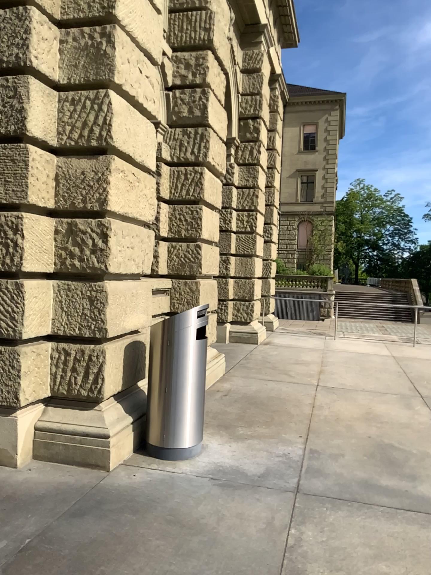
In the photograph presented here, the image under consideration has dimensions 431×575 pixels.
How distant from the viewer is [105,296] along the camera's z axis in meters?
3.90

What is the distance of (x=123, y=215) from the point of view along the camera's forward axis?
3.97 metres

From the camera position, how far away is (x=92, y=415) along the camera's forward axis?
149 inches

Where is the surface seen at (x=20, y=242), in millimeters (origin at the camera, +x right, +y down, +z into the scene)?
(-1459, -290, 3549)

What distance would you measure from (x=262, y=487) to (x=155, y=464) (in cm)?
89

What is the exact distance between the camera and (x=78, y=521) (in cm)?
285

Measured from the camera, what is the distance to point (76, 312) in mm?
3895

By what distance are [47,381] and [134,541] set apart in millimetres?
1618

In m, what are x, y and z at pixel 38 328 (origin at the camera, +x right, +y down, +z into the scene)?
(-1.41, 0.37, 3.77)

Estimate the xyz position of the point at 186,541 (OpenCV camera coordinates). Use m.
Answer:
(-0.16, 1.47, 2.68)

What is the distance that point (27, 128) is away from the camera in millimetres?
3666

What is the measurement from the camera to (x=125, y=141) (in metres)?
3.95

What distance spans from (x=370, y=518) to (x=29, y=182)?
335cm

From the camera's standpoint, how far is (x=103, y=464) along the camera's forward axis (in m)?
3.65

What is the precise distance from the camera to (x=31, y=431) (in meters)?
3.71

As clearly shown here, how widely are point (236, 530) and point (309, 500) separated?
0.61 meters

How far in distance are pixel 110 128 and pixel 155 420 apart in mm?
2427
